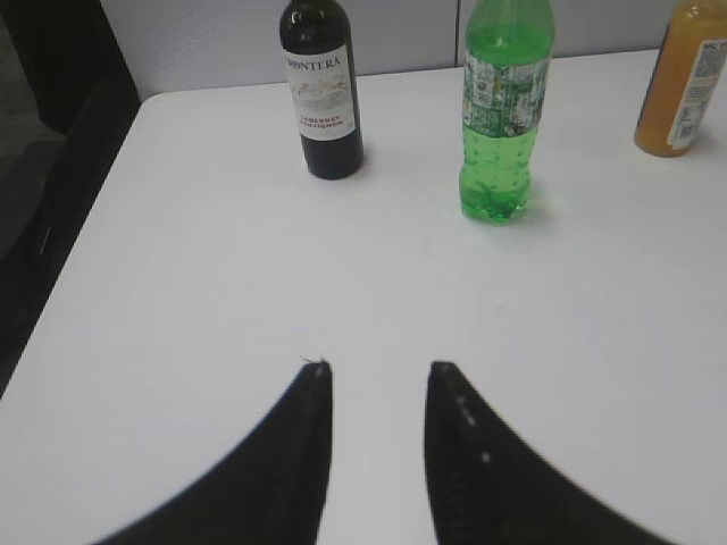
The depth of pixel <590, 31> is 67.3 centimeters.
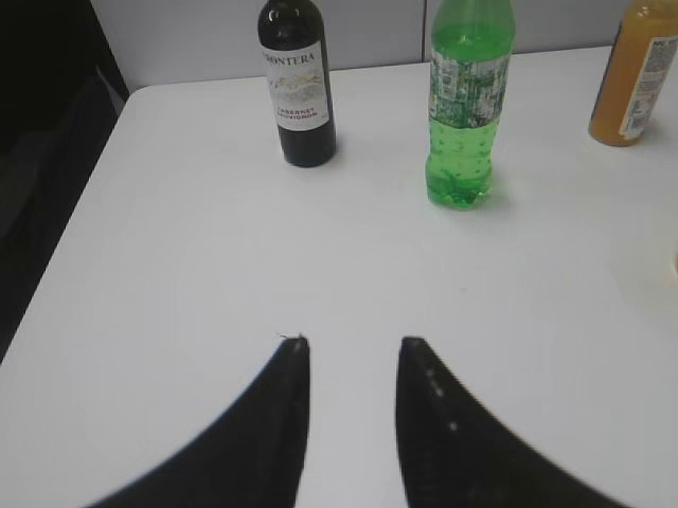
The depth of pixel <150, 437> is 36.0 centimeters.
